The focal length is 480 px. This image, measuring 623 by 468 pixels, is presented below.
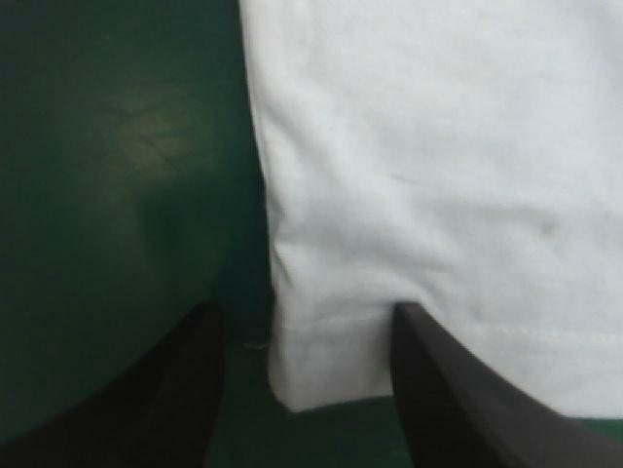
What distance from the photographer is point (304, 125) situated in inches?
4.05

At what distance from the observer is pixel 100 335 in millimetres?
128

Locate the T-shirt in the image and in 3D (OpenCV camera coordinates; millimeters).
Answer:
(321, 370), at (4, 41, 124)

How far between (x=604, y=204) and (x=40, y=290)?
0.135 metres

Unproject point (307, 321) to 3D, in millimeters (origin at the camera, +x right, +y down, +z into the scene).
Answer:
(0, 27, 117)

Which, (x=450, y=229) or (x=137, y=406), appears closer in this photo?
(x=137, y=406)

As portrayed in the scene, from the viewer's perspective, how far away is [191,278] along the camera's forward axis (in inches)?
4.70

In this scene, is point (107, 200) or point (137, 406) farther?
point (107, 200)

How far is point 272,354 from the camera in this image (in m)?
0.124

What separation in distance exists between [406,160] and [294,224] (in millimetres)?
29

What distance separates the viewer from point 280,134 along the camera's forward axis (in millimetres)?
104

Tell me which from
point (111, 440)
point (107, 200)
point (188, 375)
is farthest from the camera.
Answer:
point (107, 200)

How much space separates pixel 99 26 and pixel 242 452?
116 millimetres

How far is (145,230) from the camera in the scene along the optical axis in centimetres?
11.5

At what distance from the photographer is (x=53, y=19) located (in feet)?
0.324

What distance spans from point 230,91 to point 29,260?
0.067 meters

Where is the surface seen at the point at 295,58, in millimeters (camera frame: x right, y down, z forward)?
(-2, -31, 100)

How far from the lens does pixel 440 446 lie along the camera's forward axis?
84 mm
